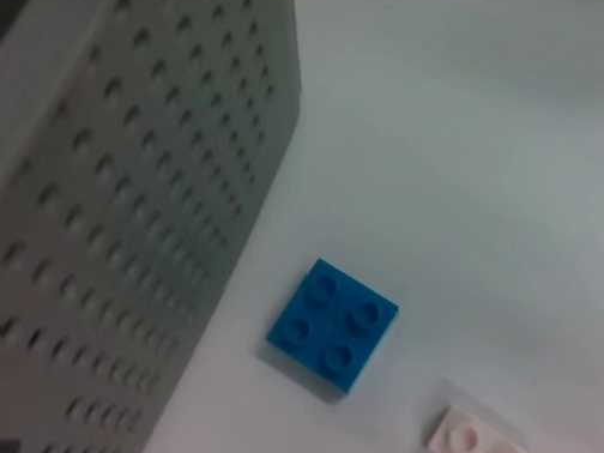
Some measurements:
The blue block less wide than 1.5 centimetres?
No
